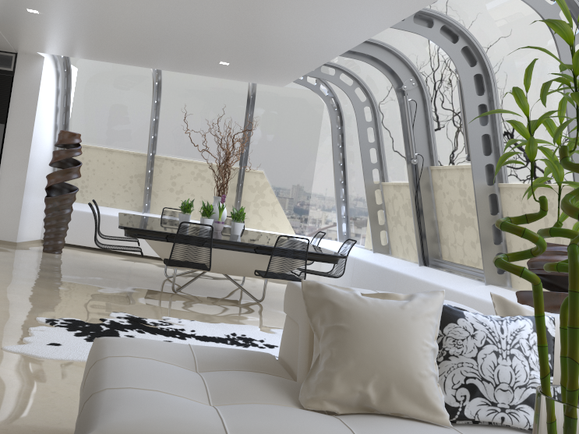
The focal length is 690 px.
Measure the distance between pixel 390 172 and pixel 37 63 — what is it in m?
5.54

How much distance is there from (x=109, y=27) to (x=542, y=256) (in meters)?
5.37

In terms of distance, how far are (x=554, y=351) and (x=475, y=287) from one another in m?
3.95

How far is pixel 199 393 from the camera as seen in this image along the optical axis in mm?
2647

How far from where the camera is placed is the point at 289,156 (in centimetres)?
1151

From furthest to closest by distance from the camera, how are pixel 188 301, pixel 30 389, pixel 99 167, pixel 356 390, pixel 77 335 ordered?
pixel 99 167 > pixel 188 301 > pixel 77 335 > pixel 30 389 > pixel 356 390

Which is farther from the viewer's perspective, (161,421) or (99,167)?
(99,167)

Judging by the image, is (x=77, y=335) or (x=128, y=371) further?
(x=77, y=335)

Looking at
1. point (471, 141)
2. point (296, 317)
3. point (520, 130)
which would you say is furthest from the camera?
point (471, 141)

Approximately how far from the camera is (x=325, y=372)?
8.76ft

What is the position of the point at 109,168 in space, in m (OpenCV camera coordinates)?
(-3.05, -0.82, 11.62)

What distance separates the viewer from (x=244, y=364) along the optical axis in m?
3.13

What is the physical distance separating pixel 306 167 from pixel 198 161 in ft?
5.96

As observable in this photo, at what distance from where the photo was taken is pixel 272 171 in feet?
38.0

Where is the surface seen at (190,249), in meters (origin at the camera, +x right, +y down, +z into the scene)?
(-0.99, 0.32, 6.87)

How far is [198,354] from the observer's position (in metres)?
3.19

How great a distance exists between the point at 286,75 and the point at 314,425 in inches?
279

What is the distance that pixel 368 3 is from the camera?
5469mm

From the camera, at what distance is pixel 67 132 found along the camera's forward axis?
33.0 feet

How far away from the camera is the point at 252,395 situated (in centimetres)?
268

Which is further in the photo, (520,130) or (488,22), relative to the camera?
(488,22)

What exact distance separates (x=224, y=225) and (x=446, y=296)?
4350 mm

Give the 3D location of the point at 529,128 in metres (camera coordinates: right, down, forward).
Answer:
(0.50, -0.18, 1.44)
